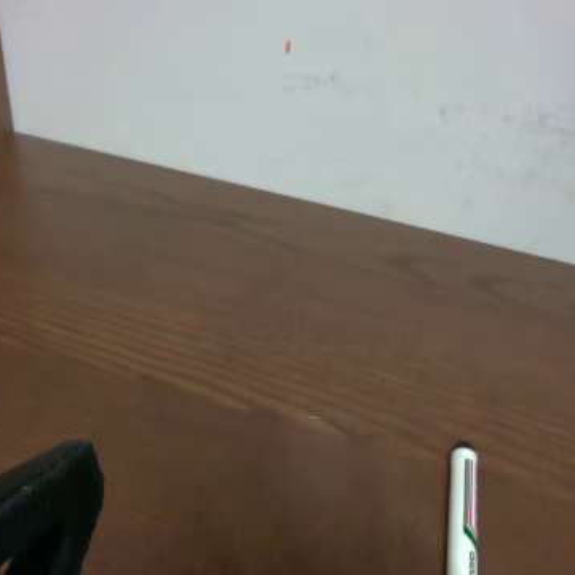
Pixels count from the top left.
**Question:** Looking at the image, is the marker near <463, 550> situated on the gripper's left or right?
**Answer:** Right, no doubt.

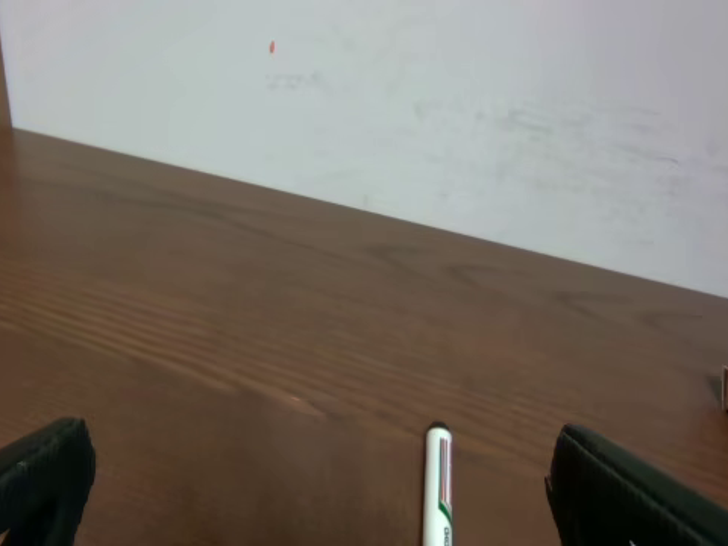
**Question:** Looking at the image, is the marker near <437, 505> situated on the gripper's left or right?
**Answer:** Right, no doubt.

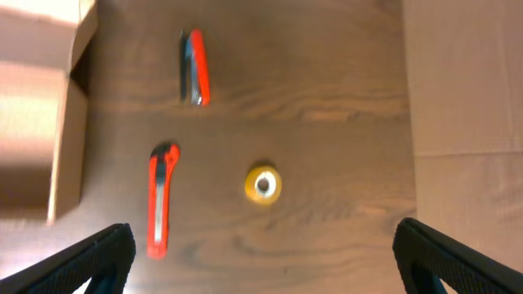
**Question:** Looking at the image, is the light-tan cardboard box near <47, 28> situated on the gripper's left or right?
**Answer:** Left, no doubt.

